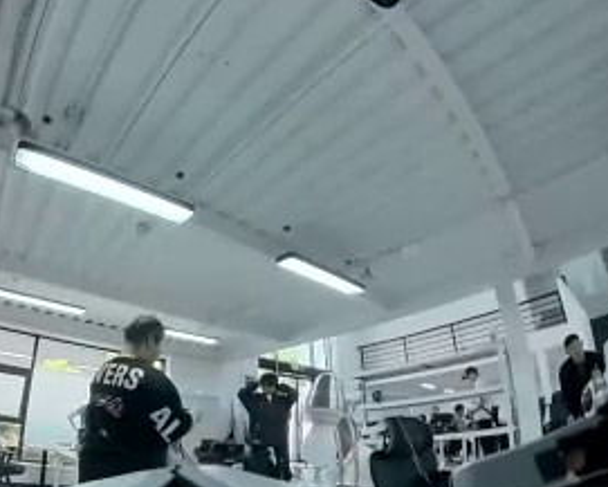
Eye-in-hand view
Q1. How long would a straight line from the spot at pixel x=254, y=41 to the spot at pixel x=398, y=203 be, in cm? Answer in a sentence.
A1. The real-world distance between the spot at pixel x=254, y=41 and the spot at pixel x=398, y=203 is approximately 191.6 cm.

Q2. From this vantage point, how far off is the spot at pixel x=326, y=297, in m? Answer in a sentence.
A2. Looking through the camera, the spot at pixel x=326, y=297 is about 4.648 m away.

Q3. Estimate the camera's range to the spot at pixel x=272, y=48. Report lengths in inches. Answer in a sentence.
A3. The camera is separated from the spot at pixel x=272, y=48 by 71.6 in.

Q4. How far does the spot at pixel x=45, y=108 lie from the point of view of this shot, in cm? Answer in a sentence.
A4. From the viewpoint of this photo, the spot at pixel x=45, y=108 is 167.7 cm away.

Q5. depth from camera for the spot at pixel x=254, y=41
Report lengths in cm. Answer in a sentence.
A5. The camera sees the spot at pixel x=254, y=41 at a depth of 176.0 cm.

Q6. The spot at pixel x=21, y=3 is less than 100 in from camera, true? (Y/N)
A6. Y

